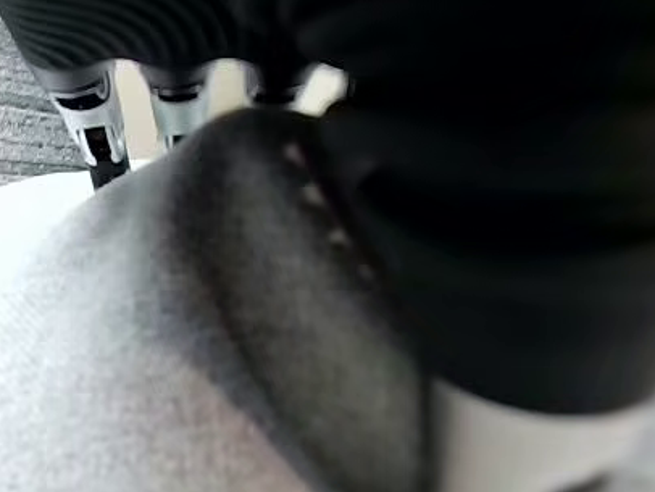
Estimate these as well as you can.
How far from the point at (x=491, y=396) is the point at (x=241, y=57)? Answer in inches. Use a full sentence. In the real scene, the point at (x=241, y=57) and the point at (x=491, y=396) are separated by 2.6 in, point to point.
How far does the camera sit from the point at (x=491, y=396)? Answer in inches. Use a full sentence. In this image, the depth of the point at (x=491, y=396) is roughly 2.8 in.
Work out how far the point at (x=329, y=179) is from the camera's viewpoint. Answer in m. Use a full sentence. The depth of the point at (x=329, y=179) is 0.096 m.
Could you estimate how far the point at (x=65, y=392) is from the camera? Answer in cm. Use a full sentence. From the viewpoint of this photo, the point at (x=65, y=392) is 9.9 cm away.
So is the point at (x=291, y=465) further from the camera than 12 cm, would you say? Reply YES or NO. NO
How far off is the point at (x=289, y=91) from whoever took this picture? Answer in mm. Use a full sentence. Seen from the camera, the point at (x=289, y=91) lies at a depth of 105 mm.
